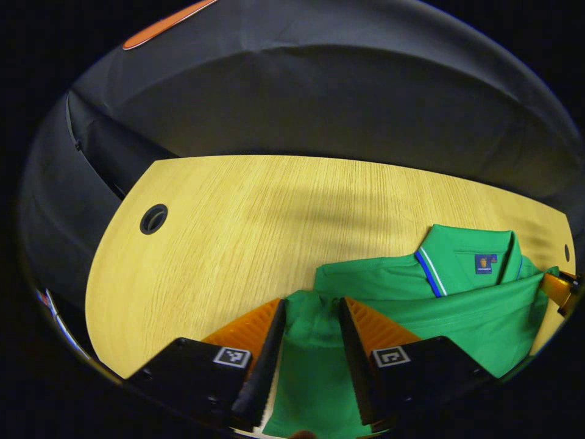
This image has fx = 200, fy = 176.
what depth is the surface at <229, 185> at
Tell me briefly.
About 24.3 cm.

Say the depth of the surface at <216, 191>. Tell me briefly.
24.1 cm from the camera.

In this picture, how far from the camera is the surface at <343, 147>? Tell me briefly.
The depth is 23.5 cm.

